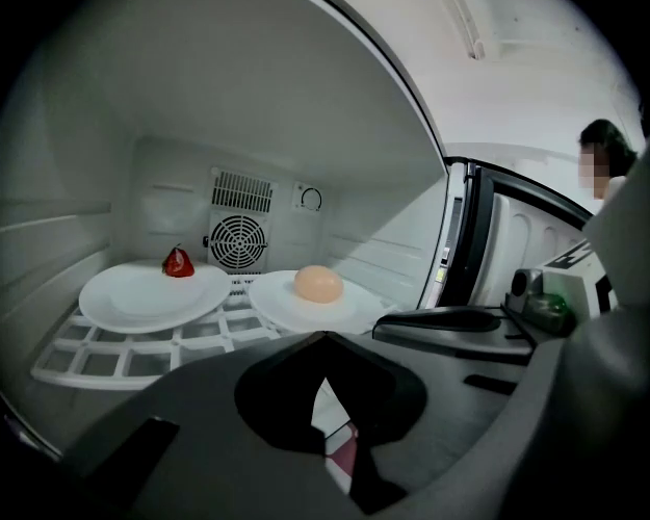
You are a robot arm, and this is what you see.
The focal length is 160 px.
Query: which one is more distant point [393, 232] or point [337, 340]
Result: Point [393, 232]
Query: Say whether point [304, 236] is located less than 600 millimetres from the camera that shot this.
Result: Yes
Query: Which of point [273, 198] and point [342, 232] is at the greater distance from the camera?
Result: Point [342, 232]
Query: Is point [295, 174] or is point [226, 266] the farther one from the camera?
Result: Point [295, 174]
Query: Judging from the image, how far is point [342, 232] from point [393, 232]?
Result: Around 99 millimetres
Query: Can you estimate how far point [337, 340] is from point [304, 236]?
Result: Around 230 millimetres
